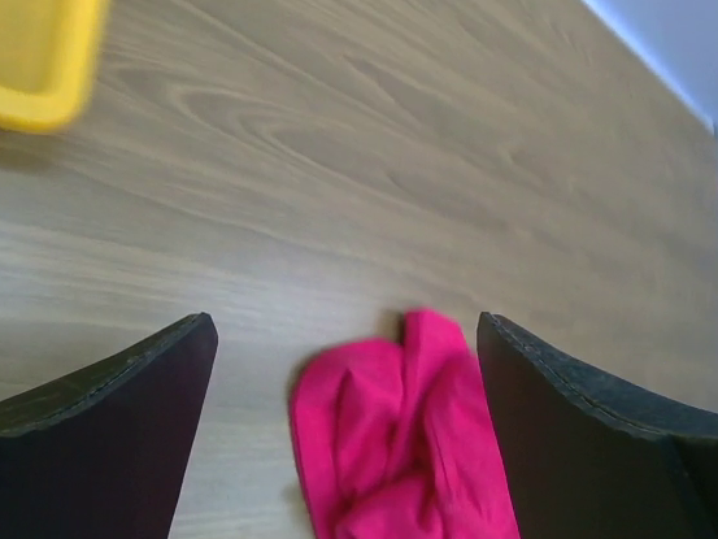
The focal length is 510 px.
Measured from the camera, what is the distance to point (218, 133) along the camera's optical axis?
0.300 meters

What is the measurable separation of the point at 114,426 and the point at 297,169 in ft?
0.838

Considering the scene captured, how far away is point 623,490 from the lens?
0.223ft

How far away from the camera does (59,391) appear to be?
8.9 centimetres

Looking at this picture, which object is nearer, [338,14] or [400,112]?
[338,14]

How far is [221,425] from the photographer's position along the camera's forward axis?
0.286 m

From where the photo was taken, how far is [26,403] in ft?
0.278

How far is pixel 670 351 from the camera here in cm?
64.6

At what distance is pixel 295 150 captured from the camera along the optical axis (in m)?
0.331

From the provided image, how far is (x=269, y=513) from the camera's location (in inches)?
11.75

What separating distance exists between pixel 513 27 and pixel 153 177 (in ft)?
1.282

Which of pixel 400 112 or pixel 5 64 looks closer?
pixel 5 64

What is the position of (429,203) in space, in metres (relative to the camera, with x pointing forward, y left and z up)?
(0.400, -0.055, 0.052)

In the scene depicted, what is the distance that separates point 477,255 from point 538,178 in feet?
0.417

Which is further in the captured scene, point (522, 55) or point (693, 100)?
point (693, 100)

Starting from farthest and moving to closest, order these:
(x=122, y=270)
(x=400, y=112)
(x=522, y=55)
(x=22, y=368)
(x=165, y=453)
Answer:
(x=522, y=55) → (x=400, y=112) → (x=122, y=270) → (x=22, y=368) → (x=165, y=453)

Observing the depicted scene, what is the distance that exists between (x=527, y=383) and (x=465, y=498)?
23.2cm

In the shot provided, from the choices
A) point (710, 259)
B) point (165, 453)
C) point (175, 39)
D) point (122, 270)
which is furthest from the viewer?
point (710, 259)

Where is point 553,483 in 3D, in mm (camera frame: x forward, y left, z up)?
(93, -36, -40)

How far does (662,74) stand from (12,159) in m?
0.796

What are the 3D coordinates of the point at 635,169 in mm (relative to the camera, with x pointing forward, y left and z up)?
(630, -348, 126)

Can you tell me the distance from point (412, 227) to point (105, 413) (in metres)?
0.314

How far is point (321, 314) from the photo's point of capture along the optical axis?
0.332 m
